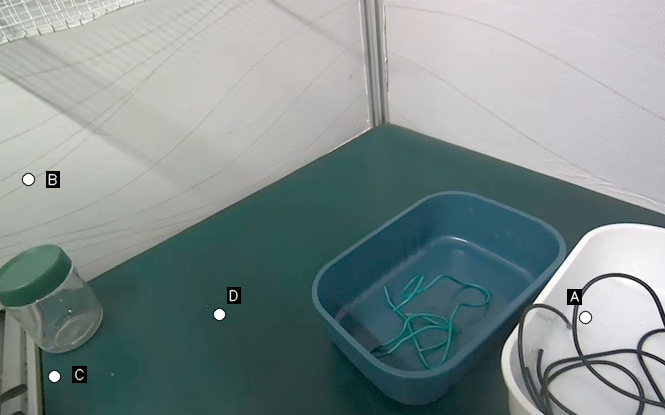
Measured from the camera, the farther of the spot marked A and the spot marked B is the spot marked B.
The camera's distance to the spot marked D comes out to 46 centimeters.
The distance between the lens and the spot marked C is 41 centimeters.
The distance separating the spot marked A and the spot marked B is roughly 70 centimeters.
